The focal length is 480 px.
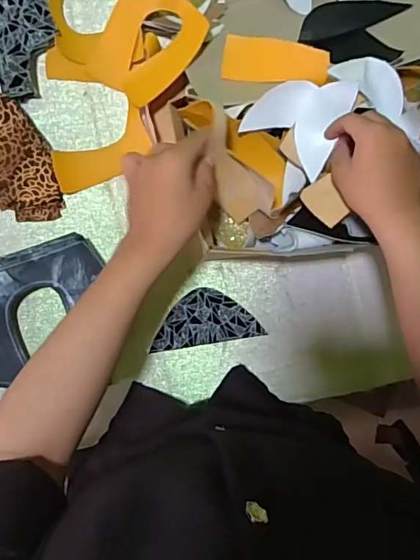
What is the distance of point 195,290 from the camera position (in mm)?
583

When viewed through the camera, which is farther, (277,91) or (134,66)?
(134,66)

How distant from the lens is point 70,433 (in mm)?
371

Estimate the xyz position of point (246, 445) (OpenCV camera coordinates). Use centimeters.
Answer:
(2.5, 11.6, 33.4)

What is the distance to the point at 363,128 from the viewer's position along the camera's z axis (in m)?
0.438

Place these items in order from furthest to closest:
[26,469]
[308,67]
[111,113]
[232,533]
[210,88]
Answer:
[111,113]
[210,88]
[308,67]
[26,469]
[232,533]

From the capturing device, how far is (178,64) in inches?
21.74

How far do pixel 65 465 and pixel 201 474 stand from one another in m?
0.136

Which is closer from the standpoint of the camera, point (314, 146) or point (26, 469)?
point (26, 469)

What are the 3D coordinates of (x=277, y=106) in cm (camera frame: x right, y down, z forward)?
(7.0, -17.8, 49.9)

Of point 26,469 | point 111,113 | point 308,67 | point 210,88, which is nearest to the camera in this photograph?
point 26,469

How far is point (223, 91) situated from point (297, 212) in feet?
0.530

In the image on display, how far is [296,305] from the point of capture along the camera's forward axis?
601 mm

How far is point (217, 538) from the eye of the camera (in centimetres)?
24.7

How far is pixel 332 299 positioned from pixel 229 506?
379 millimetres

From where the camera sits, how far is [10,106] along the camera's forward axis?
1.802ft

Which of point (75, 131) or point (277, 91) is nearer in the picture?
point (277, 91)

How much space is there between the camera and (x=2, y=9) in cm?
56.0

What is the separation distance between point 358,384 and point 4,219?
474 millimetres

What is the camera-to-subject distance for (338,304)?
1.970ft

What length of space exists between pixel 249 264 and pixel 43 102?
1.041 feet

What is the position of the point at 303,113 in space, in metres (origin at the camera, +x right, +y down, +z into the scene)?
(0.096, -0.171, 0.500)

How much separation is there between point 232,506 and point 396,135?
34.3 centimetres
